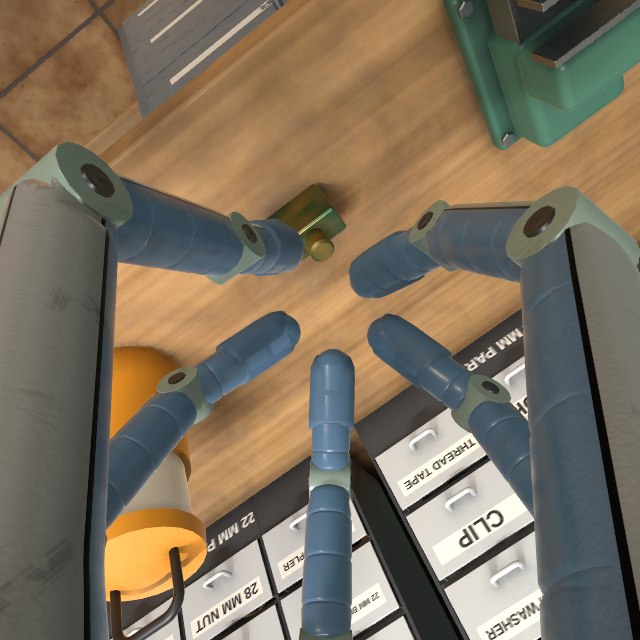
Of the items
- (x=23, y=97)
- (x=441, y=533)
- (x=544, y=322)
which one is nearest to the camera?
(x=544, y=322)

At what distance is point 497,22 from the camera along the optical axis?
0.42 metres

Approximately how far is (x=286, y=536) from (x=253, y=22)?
62.5 cm

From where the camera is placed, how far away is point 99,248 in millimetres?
68

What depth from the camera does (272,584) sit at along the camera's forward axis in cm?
66.7

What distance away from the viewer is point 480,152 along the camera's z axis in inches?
21.46

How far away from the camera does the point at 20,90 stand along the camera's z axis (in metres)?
1.12

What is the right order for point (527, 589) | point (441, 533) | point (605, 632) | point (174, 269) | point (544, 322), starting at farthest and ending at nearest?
1. point (441, 533)
2. point (527, 589)
3. point (174, 269)
4. point (544, 322)
5. point (605, 632)

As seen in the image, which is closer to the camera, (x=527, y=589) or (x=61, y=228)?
(x=61, y=228)

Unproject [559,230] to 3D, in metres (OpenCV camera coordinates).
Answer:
(0.034, -0.013, 0.075)

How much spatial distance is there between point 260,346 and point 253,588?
2.012 feet

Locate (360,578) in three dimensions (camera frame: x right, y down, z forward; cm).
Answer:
(4.7, 29.8, 61.2)

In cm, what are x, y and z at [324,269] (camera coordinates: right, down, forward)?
(0.5, -5.4, 56.7)

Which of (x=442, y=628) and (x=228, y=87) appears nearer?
(x=228, y=87)

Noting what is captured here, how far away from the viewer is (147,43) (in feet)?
2.66

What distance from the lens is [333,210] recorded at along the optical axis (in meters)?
0.46

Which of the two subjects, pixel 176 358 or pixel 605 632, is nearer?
pixel 605 632

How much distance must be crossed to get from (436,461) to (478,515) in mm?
82

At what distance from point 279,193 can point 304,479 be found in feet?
1.36

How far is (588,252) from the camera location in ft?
0.23

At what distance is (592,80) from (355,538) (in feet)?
1.74

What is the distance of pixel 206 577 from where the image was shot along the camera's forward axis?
2.354ft

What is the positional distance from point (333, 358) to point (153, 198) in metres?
0.09
